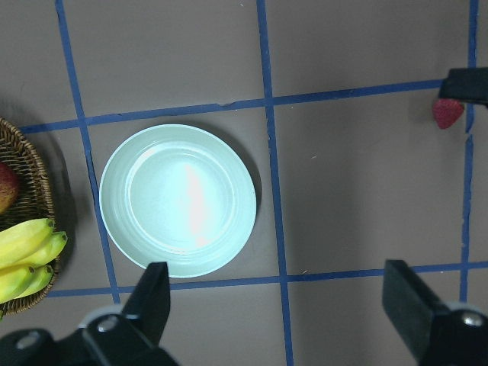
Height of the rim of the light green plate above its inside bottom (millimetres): 18
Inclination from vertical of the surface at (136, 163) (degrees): 72
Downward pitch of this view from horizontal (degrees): 77
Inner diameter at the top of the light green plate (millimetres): 185
